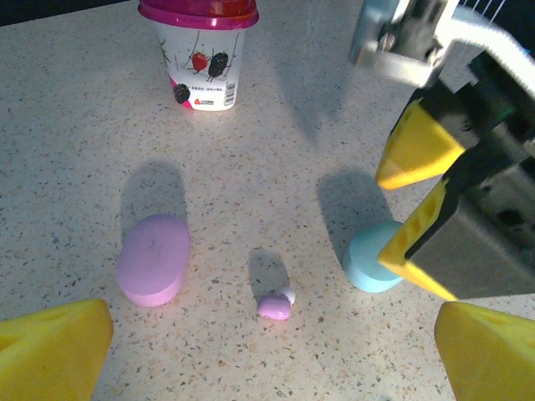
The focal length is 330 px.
Prompt: Is the gripper to the left of the yogurt cup located at (201, 51) in the image?
Response: no

Prompt: Is the gripper to the left of the lilac case located at (154, 257) in the image?
Response: no

Prompt: Please report the distance between the lens and the lilac earbud located at (277, 307). Tell me briefly.
Response: It's roughly 7.9 in from the lens.

Prompt: Hey, is the hand aimed at the lilac earbud located at (277, 307) to within about 1.3 in?
Response: no

